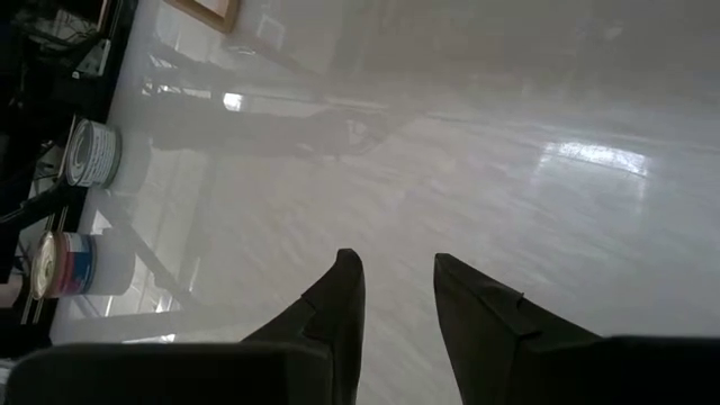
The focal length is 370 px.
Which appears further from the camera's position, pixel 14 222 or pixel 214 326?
pixel 14 222

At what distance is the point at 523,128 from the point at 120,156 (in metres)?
0.520

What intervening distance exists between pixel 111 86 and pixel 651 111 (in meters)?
0.654

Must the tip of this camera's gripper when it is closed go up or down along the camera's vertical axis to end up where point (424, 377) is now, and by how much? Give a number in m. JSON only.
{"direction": "down", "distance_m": 0.067}

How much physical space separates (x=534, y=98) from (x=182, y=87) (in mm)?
372

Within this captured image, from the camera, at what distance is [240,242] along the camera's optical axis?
285 millimetres

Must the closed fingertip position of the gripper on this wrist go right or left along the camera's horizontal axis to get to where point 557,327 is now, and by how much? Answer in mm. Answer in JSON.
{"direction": "right", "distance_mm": 22}

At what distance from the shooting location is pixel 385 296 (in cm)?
19.6

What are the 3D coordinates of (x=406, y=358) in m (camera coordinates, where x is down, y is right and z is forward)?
(0.079, 0.021, 0.183)

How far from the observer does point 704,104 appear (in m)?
0.126

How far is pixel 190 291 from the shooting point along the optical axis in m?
0.322

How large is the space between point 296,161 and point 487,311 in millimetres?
209

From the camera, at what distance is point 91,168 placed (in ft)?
1.509

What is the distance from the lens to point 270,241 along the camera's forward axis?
26.2 cm

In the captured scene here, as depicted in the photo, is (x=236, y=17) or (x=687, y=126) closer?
(x=687, y=126)

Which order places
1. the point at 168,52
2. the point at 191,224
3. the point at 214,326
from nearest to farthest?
the point at 214,326
the point at 191,224
the point at 168,52

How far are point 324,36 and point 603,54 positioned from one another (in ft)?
0.583

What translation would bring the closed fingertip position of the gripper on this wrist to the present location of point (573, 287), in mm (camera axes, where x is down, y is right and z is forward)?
(15, 72, 33)

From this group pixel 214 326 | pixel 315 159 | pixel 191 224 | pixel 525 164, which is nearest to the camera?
pixel 525 164

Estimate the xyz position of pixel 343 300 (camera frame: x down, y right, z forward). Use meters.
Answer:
(0.020, -0.004, 0.071)

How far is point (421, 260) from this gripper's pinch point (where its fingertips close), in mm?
79

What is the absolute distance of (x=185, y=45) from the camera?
1.333ft

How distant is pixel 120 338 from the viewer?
1.312 ft

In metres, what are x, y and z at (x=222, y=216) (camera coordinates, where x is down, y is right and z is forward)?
(0.012, -0.123, 0.308)

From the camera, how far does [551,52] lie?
160mm

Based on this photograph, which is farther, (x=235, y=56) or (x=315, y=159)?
(x=235, y=56)

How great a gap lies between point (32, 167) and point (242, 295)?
50.4 cm
